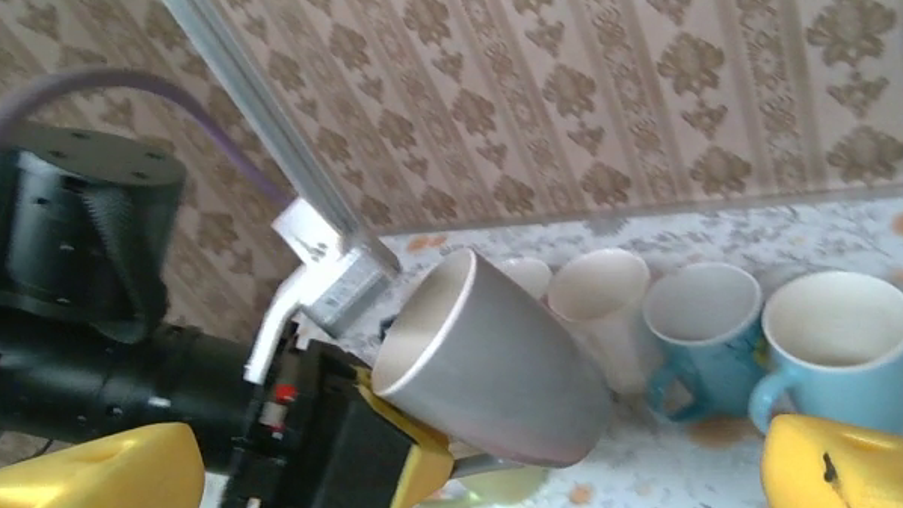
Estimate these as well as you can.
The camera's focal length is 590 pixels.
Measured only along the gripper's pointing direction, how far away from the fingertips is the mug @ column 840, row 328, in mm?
255 mm.
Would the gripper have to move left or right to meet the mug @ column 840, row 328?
Confirmed: right.
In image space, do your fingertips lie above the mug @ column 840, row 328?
No.
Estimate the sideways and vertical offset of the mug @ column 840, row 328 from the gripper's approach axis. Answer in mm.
Move 247 mm to the right and 159 mm down.
